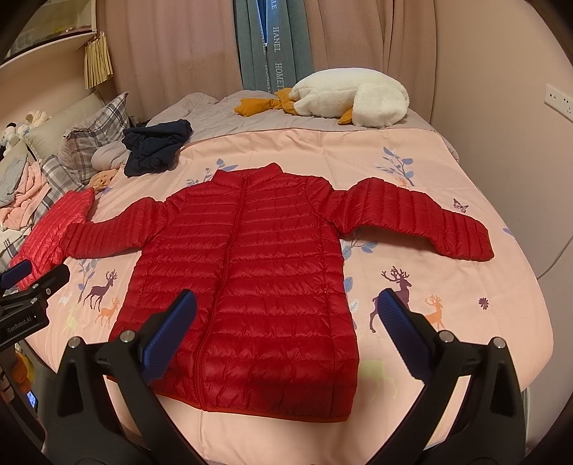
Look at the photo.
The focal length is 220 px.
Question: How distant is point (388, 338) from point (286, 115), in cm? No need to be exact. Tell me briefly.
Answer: Estimated: 82 cm.

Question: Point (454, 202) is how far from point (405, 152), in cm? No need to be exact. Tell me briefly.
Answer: About 28 cm, straight-line.

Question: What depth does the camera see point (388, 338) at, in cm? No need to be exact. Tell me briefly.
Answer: It's roughly 27 cm from the lens.

